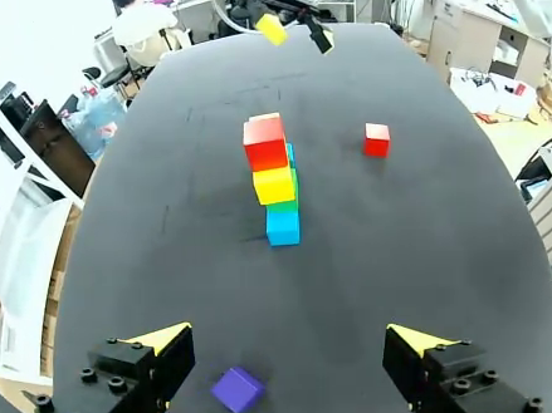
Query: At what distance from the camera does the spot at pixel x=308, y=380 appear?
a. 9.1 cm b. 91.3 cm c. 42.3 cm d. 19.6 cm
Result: d
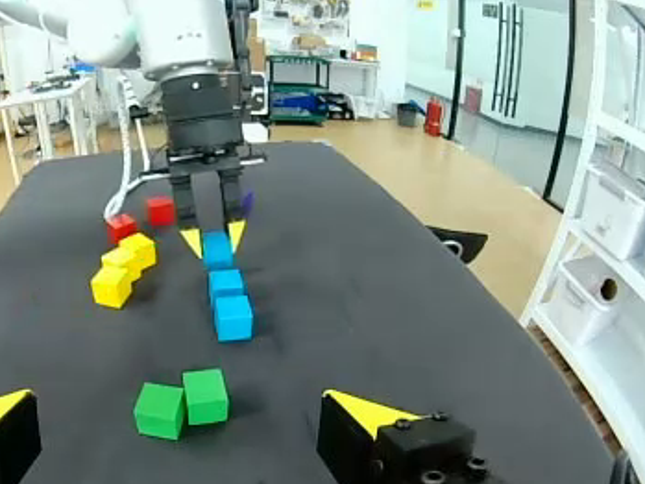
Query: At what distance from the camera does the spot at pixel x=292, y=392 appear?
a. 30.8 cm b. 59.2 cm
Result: a
